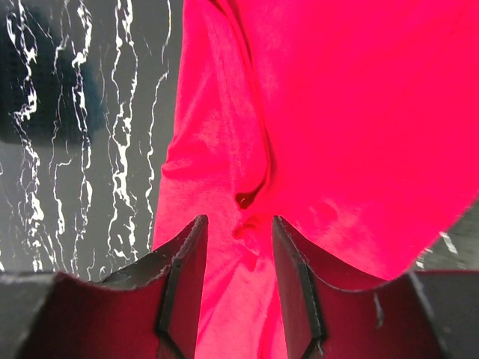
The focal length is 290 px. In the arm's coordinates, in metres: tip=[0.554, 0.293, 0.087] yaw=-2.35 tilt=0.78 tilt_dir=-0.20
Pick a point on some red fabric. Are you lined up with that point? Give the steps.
Red fabric: at (328, 114)
Spot straight below the gripper: (283, 190)
Offset right in the picture ≈ 0.028 m
Offset up in the picture ≈ 0.051 m
Picture right, in the arm's axes = (cos(yaw), sin(yaw)) = (cos(-2.35), sin(-2.35)) = (-0.703, -0.711)
Picture up, in the arm's axes = (-sin(yaw), cos(yaw)) = (0.711, -0.703)
Move = offset right · picture right + offset up · picture up = 0.028 · (-0.703, -0.711) + 0.051 · (0.711, -0.703) = (0.017, -0.056) m
Target = tip + move = (0.554, 0.293) + (0.017, -0.056) = (0.571, 0.237) m
Length of the move = √(0.017² + (-0.056)²) = 0.059 m
Lined up (within 0.02 m)? 0.059 ≥ 0.02, so no
